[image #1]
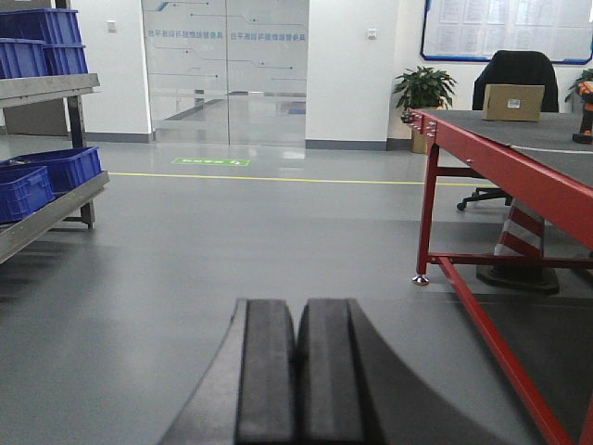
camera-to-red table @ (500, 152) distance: 4.3 ft
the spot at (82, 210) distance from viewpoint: 8.9 ft
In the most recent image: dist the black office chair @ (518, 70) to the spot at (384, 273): 6.4 ft
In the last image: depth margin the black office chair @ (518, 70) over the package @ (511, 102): 4.0 ft
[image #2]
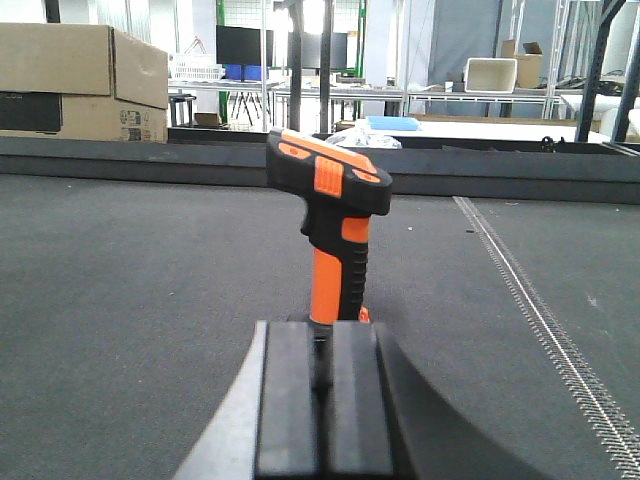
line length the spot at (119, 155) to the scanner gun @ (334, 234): 2.4 ft
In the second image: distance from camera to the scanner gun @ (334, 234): 1.3 ft
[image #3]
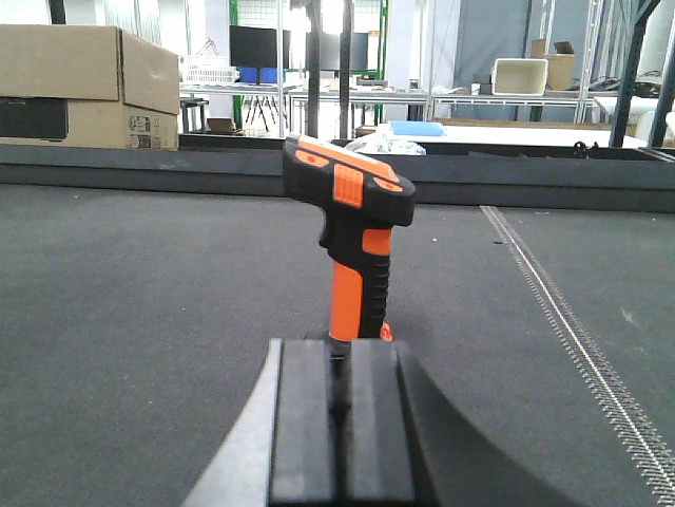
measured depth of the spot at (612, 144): 6.4 ft
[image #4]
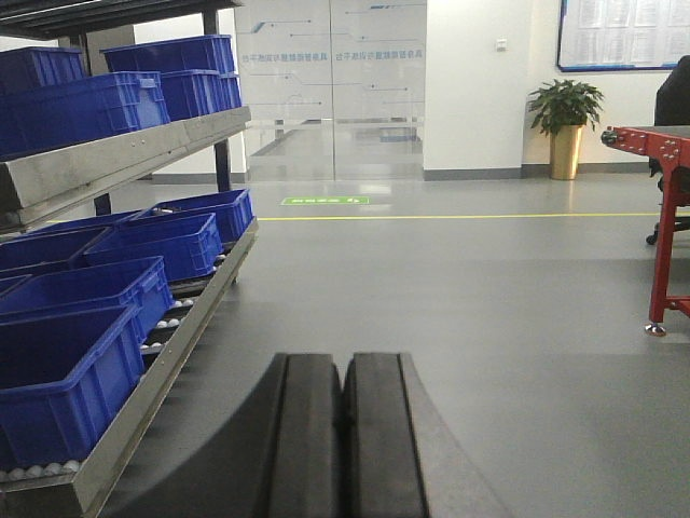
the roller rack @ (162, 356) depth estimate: 4.3 ft
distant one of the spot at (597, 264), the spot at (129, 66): the spot at (597, 264)
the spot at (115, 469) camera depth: 3.3 ft
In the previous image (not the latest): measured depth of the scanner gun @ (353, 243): 1.3 ft
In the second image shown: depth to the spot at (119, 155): 3.2 ft
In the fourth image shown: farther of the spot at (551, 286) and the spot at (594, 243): the spot at (594, 243)
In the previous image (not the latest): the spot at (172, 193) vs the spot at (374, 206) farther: the spot at (172, 193)
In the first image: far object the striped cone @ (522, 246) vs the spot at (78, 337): the striped cone @ (522, 246)
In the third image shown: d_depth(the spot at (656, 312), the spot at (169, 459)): 0.7 ft
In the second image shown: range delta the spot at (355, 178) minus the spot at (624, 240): -1.2 ft
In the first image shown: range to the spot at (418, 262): 7.1 ft
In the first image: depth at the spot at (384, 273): 7.4 ft
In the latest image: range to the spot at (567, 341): 6.8 ft
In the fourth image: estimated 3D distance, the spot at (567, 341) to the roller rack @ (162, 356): 5.0 ft
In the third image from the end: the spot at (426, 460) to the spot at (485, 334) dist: 1.4 ft
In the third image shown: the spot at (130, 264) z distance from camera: 2.1 ft
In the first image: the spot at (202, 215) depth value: 9.8 ft
